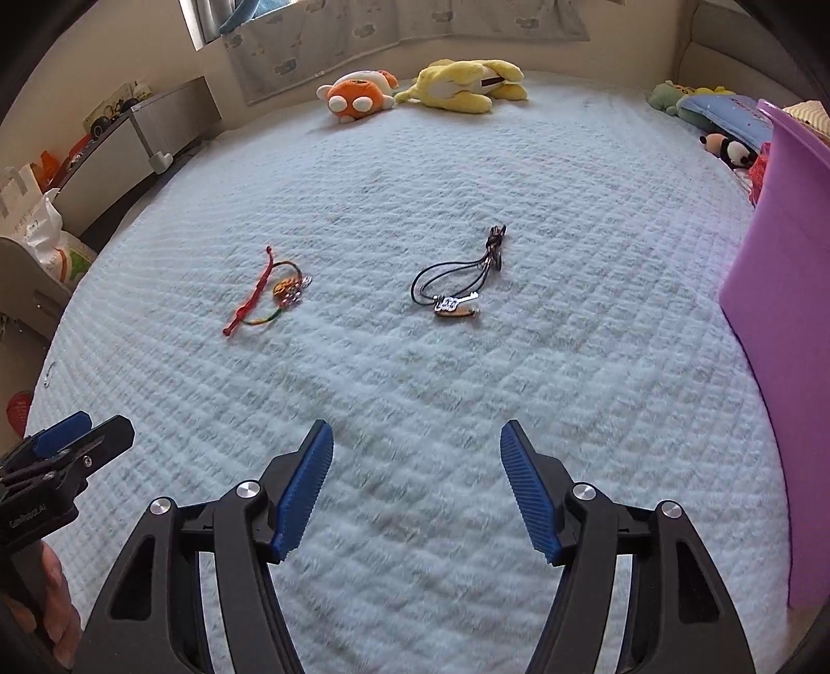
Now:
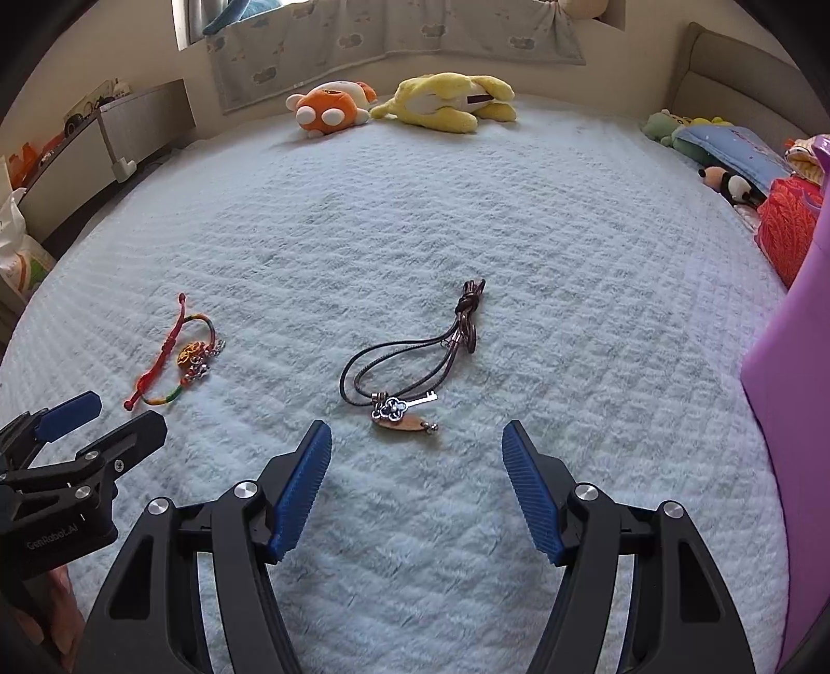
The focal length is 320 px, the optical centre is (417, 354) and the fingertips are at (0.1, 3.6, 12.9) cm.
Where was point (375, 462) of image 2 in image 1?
[439, 337]
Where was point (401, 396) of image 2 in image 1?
[453, 297]
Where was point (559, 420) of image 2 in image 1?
[563, 311]
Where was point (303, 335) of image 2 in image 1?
[376, 267]
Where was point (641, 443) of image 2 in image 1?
[626, 334]
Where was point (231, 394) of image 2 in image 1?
[324, 309]
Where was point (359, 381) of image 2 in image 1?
[423, 290]
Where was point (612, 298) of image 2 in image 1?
[603, 238]
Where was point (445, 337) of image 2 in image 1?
[480, 262]
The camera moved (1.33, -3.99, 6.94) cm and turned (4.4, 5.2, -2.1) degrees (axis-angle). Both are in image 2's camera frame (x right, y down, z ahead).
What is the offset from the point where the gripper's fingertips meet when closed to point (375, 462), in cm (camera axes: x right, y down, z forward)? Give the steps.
Same point in image 1: (439, 337)
Lens distortion: small
Without the rotation = (439, 337) rotated by (-4.4, -5.2, 2.1) degrees = (410, 362)
Shift in y = 362 - 462 = -100 px
Pixels from centre = 362 - 354 = 8 px
Depth = (focal length * move down - pixels from centre * move ahead) / shift = (320 * (-3.99) - 8 * 6.94) / (-100) = (-1276.8 - 55.52) / (-100) = -1332.32 / (-100) = 13.3 cm
Right of the camera ≈ -1.9 cm
Down from the camera ≈ 4.7 cm
Offset = (right, down, depth) - fingertips = (-1.9, 4.7, 13.3) - (0.1, 3.6, 12.9) = (-2.0, 1.1, 0.4) cm
If I closed now, would that point be between the fingertips? maybe
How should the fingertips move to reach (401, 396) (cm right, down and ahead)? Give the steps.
Same point in image 1: (453, 297)
Lens distortion: small
Without the rotation = (453, 297) rotated by (-4.4, -5.2, 2.1) degrees = (425, 323)
Shift in y = 323 - 396 = -73 px
Pixels from centre = 323 - 354 = -31 px
Depth = (focal length * move down - pixels from centre * move ahead) / shift = (320 * (-3.99) - (-31) * 6.94) / (-73) = (-1276.8 - (-215.14)) / (-73) = -1061.66 / (-73) = 14.5 cm
Right of the camera = (x - centre x) * depth / focal length = (401 - 417) * 14.5 / 320 = -0.7 cm
Down from the camera = (y - centre y) * depth / focal length = (396 - 354) * 14.5 / 320 = 1.9 cm
Offset = (right, down, depth) - fingertips = (-0.7, 1.9, 14.5) - (0.1, 3.6, 12.9) = (-0.8, -1.7, 1.6) cm
If I closed now, would that point be between the fingertips? no
